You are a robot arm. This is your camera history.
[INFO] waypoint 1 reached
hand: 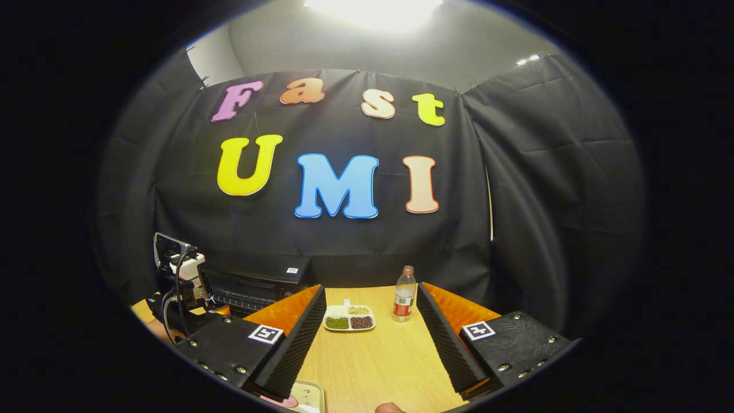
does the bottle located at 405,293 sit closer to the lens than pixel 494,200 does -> yes
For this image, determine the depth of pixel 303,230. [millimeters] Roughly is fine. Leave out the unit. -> 688
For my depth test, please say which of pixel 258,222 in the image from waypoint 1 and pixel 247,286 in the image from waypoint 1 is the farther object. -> pixel 258,222 in the image from waypoint 1
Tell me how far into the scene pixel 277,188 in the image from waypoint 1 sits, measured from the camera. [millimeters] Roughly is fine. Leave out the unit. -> 674
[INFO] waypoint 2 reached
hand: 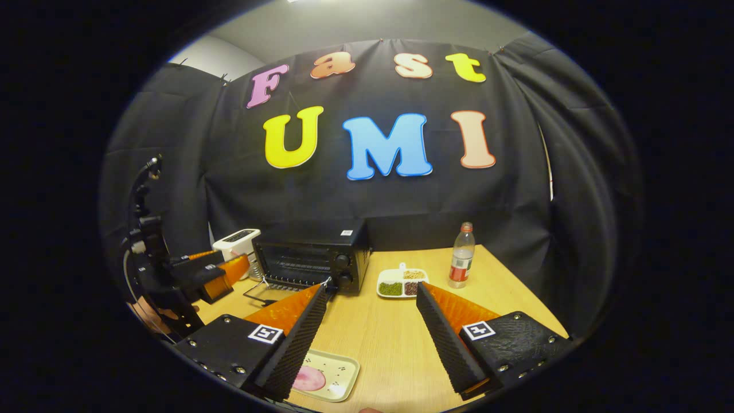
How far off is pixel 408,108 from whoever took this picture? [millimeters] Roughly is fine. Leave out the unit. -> 645
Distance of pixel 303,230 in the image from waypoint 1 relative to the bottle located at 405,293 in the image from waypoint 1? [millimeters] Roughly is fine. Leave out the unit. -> 460
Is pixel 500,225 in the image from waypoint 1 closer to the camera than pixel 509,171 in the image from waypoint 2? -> no
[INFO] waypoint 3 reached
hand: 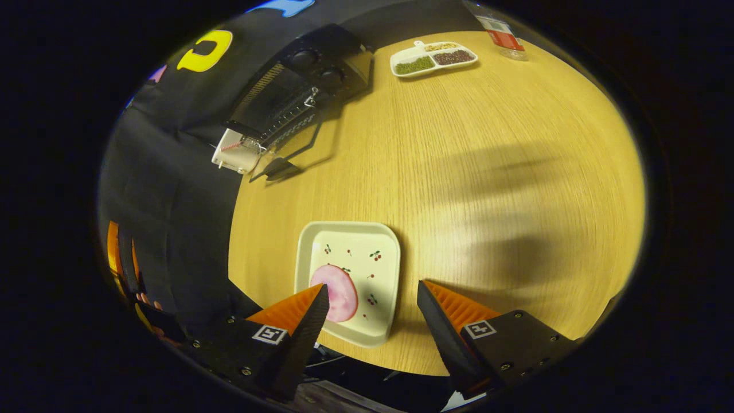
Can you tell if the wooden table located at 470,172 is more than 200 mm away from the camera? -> no
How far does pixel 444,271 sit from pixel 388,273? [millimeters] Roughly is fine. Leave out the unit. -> 53
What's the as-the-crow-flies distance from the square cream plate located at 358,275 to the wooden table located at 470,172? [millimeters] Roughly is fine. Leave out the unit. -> 158
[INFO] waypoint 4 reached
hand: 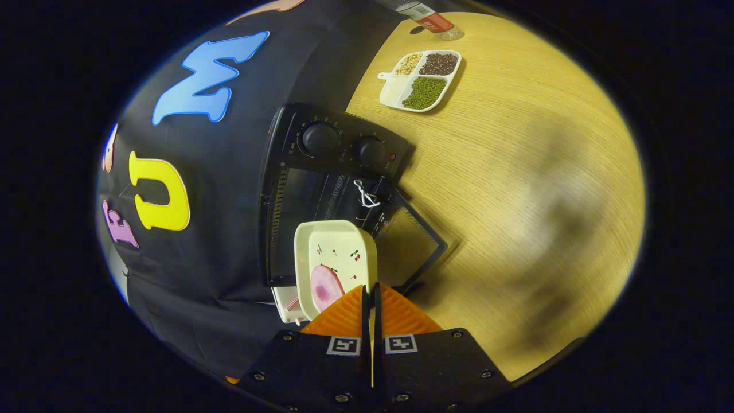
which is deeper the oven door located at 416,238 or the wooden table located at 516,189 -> oven door
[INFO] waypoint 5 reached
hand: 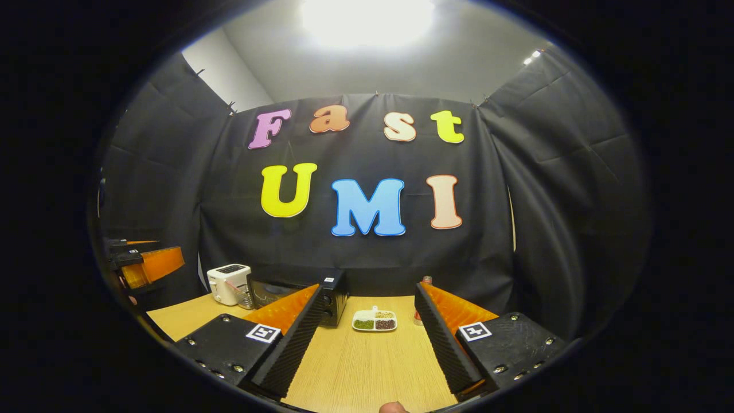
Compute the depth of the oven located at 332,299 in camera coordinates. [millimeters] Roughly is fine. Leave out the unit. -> 494
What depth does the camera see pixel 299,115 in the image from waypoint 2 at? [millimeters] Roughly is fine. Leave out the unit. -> 693
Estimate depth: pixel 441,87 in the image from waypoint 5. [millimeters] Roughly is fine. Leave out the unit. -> 1981
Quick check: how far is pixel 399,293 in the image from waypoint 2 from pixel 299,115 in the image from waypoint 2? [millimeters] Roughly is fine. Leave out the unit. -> 886
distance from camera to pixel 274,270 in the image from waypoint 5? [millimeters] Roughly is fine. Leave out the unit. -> 625
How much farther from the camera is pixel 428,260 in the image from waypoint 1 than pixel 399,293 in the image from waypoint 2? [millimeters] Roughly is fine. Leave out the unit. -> 342
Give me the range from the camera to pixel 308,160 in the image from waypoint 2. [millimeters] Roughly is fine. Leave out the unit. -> 723
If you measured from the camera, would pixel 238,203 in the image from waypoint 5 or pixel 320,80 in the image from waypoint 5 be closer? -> pixel 238,203 in the image from waypoint 5
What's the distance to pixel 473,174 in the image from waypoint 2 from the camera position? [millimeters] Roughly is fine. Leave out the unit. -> 658
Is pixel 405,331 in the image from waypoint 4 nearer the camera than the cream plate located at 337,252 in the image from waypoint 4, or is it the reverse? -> pixel 405,331 in the image from waypoint 4
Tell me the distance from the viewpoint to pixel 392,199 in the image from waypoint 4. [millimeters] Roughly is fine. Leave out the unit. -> 226
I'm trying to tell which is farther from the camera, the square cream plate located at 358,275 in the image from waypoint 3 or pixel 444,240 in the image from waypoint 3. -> square cream plate located at 358,275 in the image from waypoint 3
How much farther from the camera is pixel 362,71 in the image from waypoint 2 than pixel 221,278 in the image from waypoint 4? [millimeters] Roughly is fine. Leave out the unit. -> 84
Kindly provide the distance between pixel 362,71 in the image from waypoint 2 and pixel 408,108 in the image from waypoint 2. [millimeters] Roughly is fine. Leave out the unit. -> 331
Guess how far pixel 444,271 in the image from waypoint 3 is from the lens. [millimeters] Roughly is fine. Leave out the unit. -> 137
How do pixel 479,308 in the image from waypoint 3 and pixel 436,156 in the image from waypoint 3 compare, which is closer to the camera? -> pixel 479,308 in the image from waypoint 3
